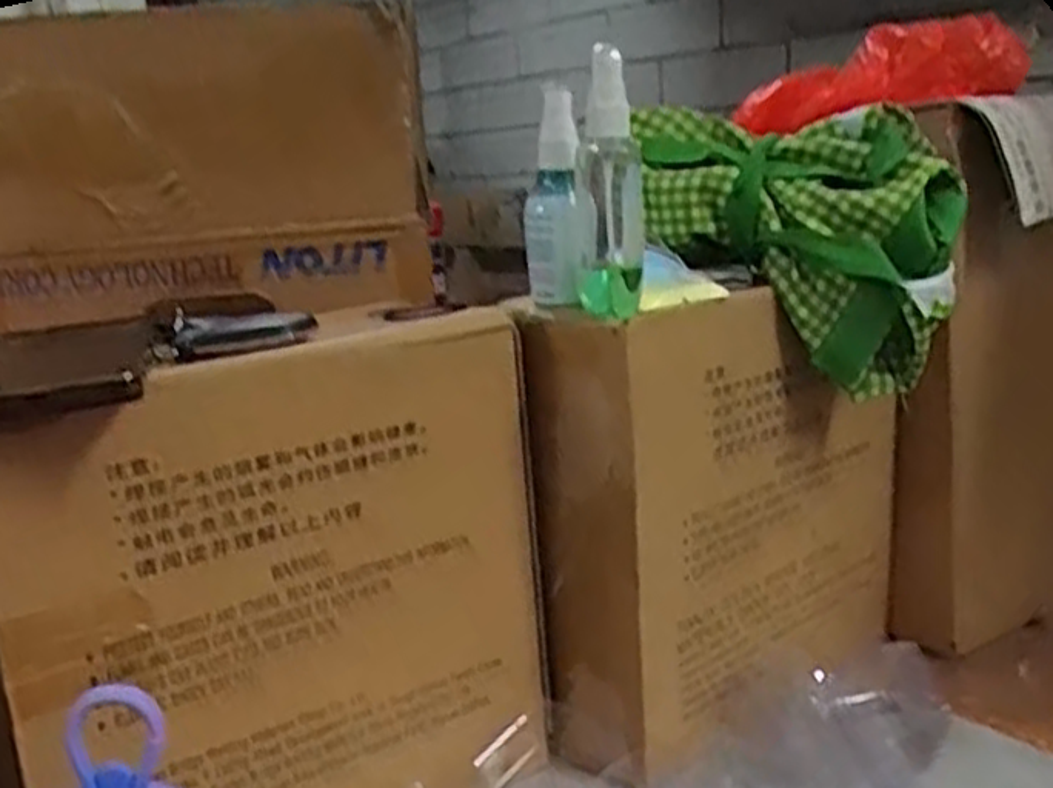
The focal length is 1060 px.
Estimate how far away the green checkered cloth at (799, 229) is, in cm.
64.0
